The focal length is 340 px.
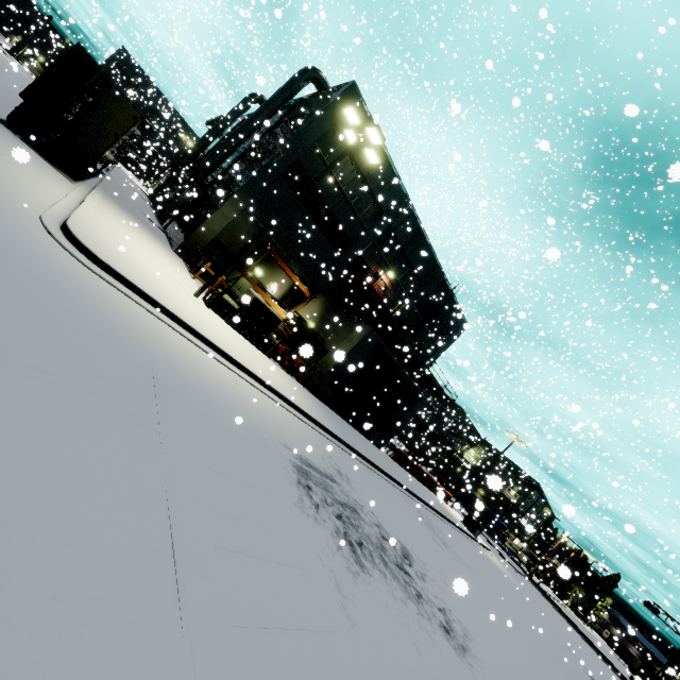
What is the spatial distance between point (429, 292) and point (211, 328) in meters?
24.1

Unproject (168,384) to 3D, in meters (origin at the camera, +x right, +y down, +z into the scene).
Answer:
(-3.15, 0.81, 6.25)

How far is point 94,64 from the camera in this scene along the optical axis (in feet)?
40.4

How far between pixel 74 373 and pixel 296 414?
872 centimetres

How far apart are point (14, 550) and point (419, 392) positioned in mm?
23146

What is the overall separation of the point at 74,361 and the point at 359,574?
5.94 meters

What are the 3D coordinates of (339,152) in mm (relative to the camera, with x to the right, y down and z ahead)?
(-35, -12272, 22250)

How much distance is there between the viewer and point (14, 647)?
1.97 m

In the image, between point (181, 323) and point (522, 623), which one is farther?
point (522, 623)

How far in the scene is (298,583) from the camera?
15.1 feet

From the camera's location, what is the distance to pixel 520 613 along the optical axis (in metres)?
18.1

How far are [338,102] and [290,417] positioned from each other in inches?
758

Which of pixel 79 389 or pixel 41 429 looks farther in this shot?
pixel 79 389

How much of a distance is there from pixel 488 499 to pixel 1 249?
82.1m

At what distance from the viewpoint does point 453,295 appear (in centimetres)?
3294

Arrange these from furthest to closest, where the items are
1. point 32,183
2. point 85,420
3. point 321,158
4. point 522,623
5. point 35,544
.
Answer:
point 321,158
point 522,623
point 32,183
point 85,420
point 35,544

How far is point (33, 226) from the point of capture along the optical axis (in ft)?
23.2

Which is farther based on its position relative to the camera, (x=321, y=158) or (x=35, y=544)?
(x=321, y=158)

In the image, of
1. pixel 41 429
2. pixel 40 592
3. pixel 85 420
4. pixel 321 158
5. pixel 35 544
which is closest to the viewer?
pixel 40 592

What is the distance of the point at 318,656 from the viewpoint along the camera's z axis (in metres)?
3.83

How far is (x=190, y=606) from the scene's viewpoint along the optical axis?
3062 millimetres

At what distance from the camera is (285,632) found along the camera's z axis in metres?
3.72

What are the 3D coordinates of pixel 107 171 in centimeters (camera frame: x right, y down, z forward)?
(-1967, -1427, 2881)
